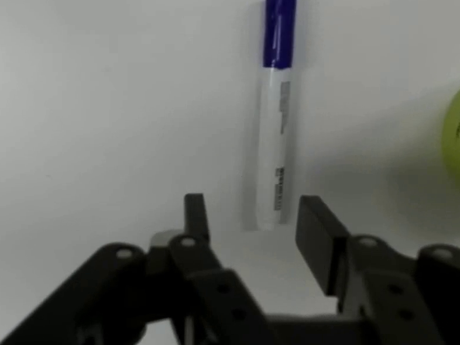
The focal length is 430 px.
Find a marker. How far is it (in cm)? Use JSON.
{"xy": [280, 1], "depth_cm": 22.2}
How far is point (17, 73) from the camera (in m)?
0.265
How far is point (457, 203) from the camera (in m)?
0.251
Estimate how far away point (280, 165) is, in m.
0.254
